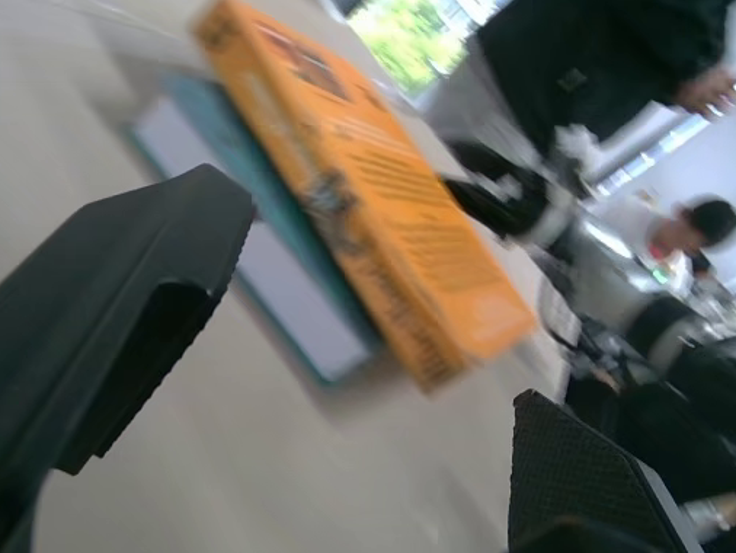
The range from the camera to pixel (211, 235) is 7.3 cm.
Checking pixel (547, 415) against pixel (82, 67), the one with less depth is pixel (547, 415).
The direct distance between pixel (275, 335) and pixel (211, 235) works out to 16.4 cm.
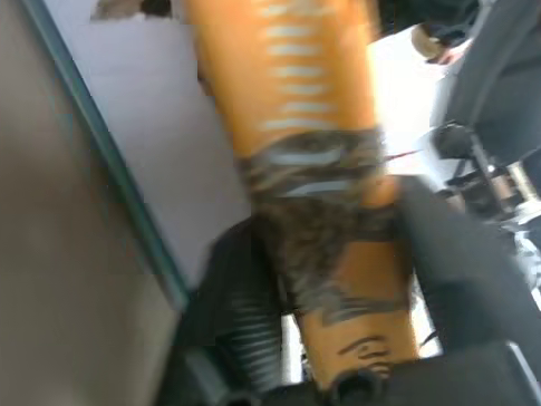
The range from the camera to pixel (285, 90) is 7.6 cm.
The direct distance between pixel (330, 175) and pixel (310, 45) works out to 2.3 cm.
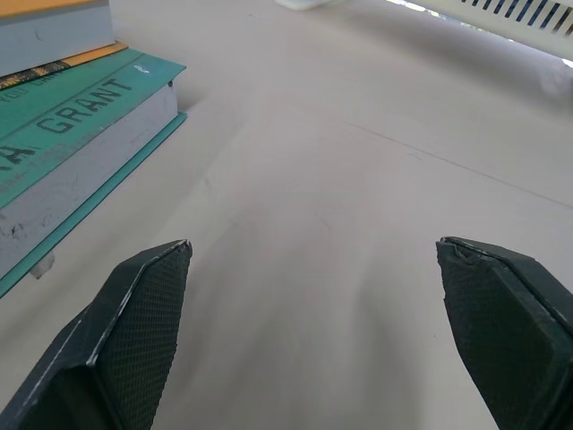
The range from the camera to pixel (517, 335) is 6.5 cm.
The direct distance between pixel (2, 260) and pixel (211, 246) works out to 7.6 cm.
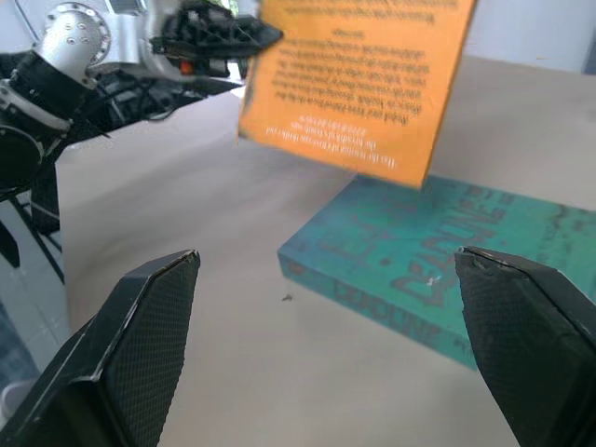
The range from the camera to pixel (166, 76) is 33.2 cm.
The direct distance between pixel (350, 223) and pixel (412, 253) works out to 6.3 cm.
